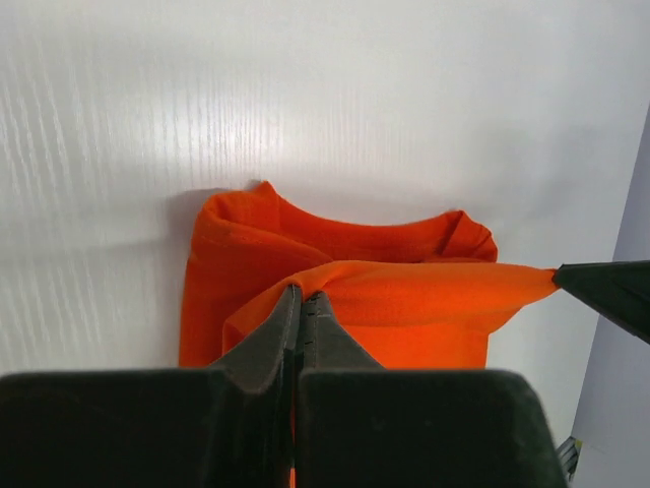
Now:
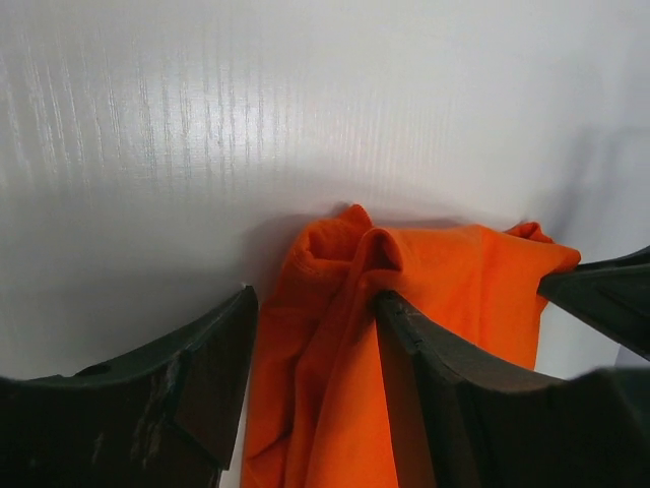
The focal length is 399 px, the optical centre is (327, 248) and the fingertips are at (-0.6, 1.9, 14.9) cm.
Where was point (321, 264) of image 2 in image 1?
[231, 225]
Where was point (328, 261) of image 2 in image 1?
[238, 224]
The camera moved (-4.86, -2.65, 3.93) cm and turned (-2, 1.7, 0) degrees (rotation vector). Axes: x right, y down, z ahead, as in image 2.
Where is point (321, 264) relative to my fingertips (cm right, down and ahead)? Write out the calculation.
Same point in image 1: (231, 225)
Lens distortion: small
Without the rotation = (231, 225) rotated by (2, -1.7, 0) degrees = (218, 211)
Parallax in x = 218 - 321 = -103 px
Pixels from centre = 218 - 327 = -109 px
Depth = (focal length × move right - pixels from centre × move ahead) / parallax = (399 × (-4.86) - (-109) × 3.93) / (-103) = (-1939.14 - (-428.37)) / (-103) = -1510.77 / (-103) = 14.7 cm
Right of the camera = (x - centre x) × depth / focal length = (321 - 327) × 14.7 / 399 = -0.2 cm
Down from the camera = (y - centre y) × depth / focal length = (264 - 248) × 14.7 / 399 = 0.6 cm
From the fingertips = (right, down, depth) - fingertips = (-0.2, 0.6, 14.7) - (-0.6, 1.9, 14.9) = (0.4, -1.3, -0.2) cm
Would closing now pinch that exact spot? maybe
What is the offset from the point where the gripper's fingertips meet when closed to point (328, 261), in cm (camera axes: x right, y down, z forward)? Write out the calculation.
Same point in image 1: (238, 224)
Lens distortion: small
Without the rotation = (238, 224) rotated by (2, -1.7, 0) degrees = (225, 210)
Parallax in x = 225 - 328 = -103 px
Pixels from centre = 225 - 327 = -102 px
Depth = (focal length × move right - pixels from centre × move ahead) / parallax = (399 × (-4.86) - (-102) × 3.93) / (-103) = (-1939.14 - (-400.86)) / (-103) = -1538.28 / (-103) = 14.9 cm
Right of the camera = (x - centre x) × depth / focal length = (328 - 327) × 14.9 / 399 = 0.0 cm
Down from the camera = (y - centre y) × depth / focal length = (261 - 248) × 14.9 / 399 = 0.5 cm
From the fingertips = (right, down, depth) - fingertips = (0.0, 0.5, 14.9) - (-0.6, 1.9, 14.9) = (0.6, -1.4, 0.0) cm
Would closing now pinch that exact spot? maybe
